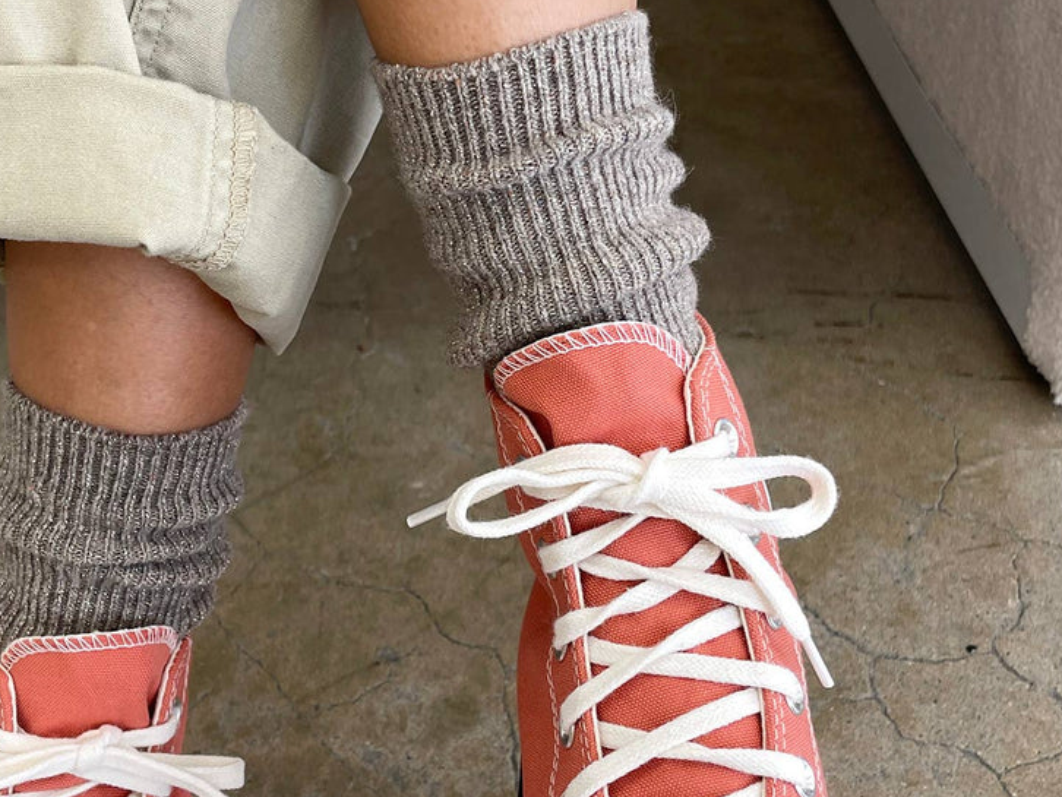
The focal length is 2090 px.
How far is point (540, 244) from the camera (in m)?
0.59
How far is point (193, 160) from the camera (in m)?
0.58
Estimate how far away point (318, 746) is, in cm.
78.0
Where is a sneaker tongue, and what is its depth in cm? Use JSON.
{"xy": [641, 421], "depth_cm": 60.4}
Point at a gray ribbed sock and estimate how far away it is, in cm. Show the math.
Position in the image: (546, 189)
Edges: (480, 56), (683, 341)
Apparent span = √((683 − 480)² + (341 − 56)²) = 350 px
Real span ≈ 10.0 cm
Depth = focal length × real span / apparent span = 2090 × 10.0 / 350 = 59.7 cm
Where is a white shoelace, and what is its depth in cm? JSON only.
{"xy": [682, 660], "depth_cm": 60.6}
